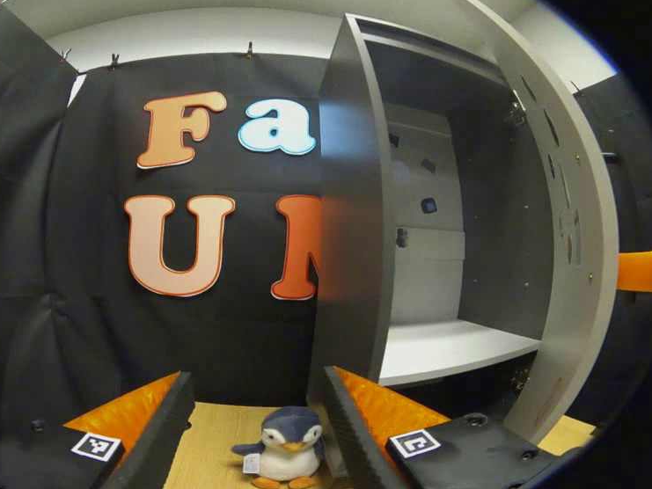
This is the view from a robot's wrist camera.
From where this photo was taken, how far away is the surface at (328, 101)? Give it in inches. around 21.6 inches
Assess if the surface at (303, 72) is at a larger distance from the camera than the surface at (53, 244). yes
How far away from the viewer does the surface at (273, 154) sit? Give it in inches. around 30.7 inches
